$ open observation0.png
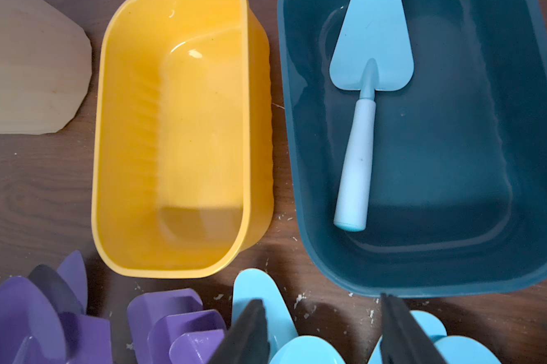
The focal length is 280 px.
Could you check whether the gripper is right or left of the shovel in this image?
left
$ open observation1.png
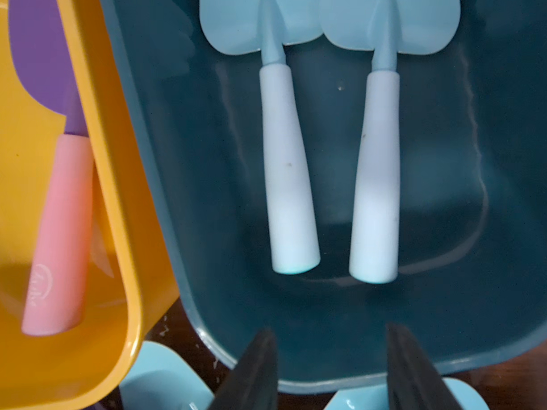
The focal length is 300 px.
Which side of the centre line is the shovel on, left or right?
right
